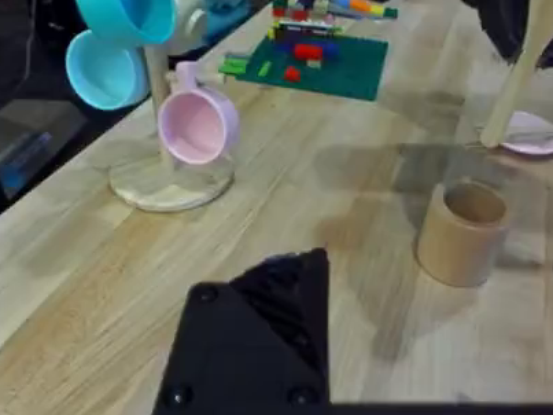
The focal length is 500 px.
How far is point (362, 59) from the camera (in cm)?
62.9
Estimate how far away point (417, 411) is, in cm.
9.2
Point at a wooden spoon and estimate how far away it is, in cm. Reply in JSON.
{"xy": [545, 10], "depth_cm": 27.3}
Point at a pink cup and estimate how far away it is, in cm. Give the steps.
Position in the image: (198, 121)
Opposite edges: (171, 95), (222, 150)
Apparent size = √((222 - 171)² + (150 - 95)²) = 75 px
True size ≈ 5.3 cm
Depth = focal length × true size / apparent size = 500 × 5.3 / 75 = 35.3 cm
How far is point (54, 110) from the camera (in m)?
1.742
